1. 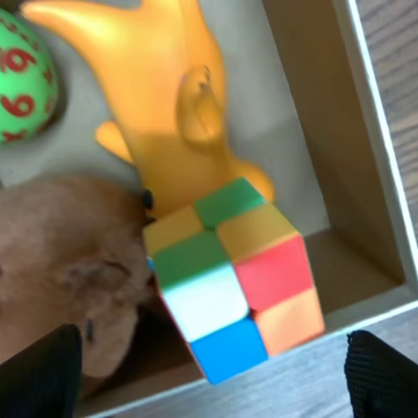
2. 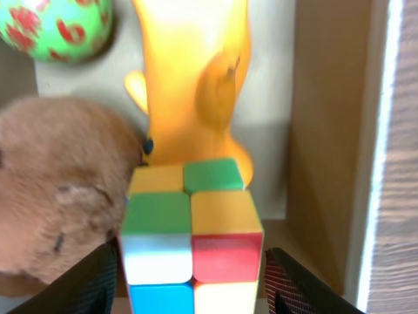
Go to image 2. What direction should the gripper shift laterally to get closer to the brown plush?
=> Left
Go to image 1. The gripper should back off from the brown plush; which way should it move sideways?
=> Right
